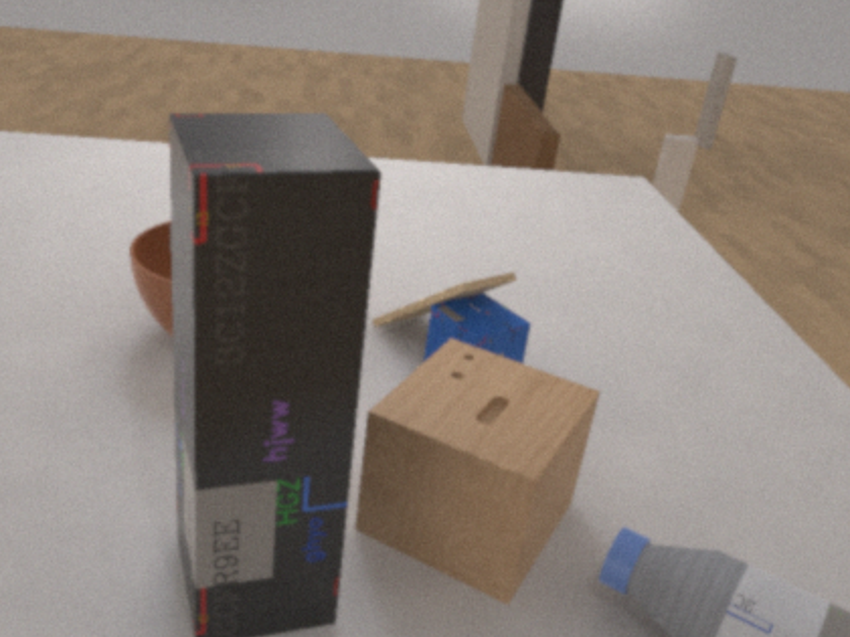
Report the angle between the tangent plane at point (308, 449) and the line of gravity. roughly 0 deg
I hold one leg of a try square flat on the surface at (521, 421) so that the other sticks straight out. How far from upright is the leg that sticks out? roughly 0 deg
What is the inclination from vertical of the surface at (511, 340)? roughly 1 deg
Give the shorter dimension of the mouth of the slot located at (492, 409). roughly 0.9 cm
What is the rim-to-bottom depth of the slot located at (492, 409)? roughly 0.5 cm
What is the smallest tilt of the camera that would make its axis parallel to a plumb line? roughly 63 deg
